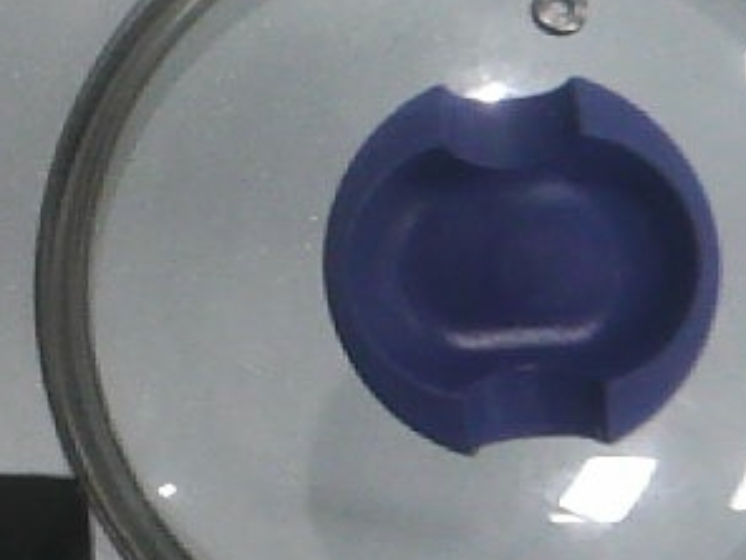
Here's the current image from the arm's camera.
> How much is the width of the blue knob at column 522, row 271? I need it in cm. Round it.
6 cm
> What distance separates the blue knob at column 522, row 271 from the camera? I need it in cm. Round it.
20 cm
